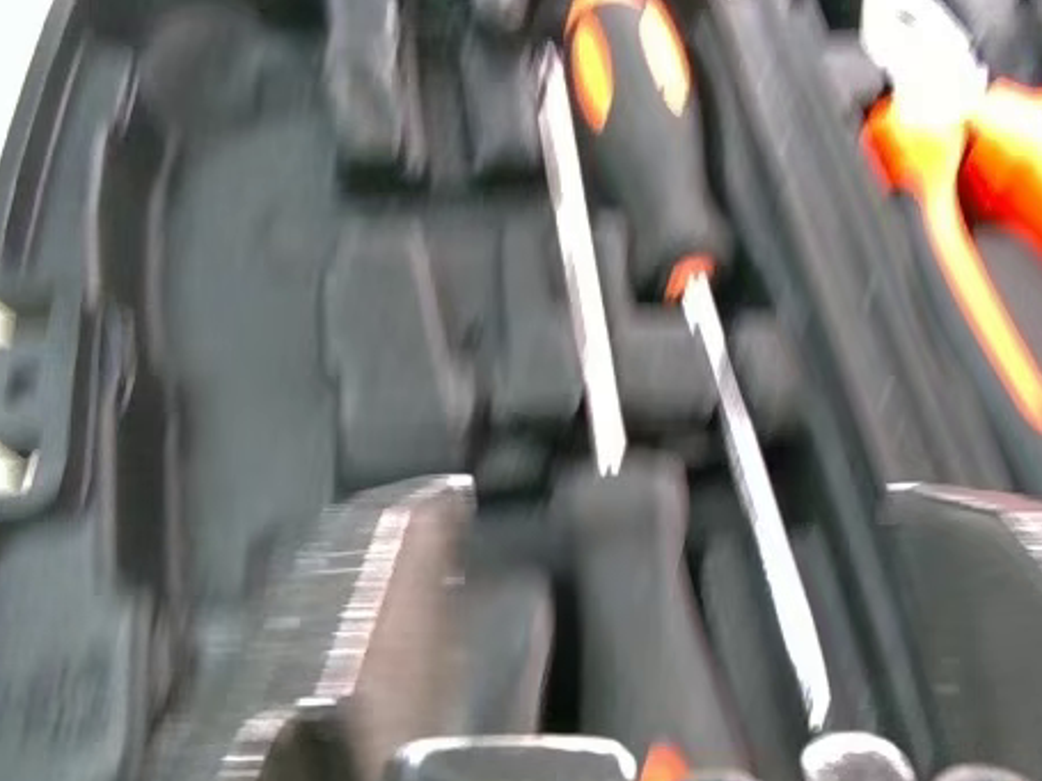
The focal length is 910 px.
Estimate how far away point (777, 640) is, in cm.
14.8
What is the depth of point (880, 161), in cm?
19.3
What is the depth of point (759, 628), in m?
0.149
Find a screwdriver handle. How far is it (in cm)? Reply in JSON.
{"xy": [633, 95], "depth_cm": 19.0}
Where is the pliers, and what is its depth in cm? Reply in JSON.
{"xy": [958, 129], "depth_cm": 19.3}
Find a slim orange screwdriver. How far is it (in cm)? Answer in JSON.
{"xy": [626, 51], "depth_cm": 19.4}
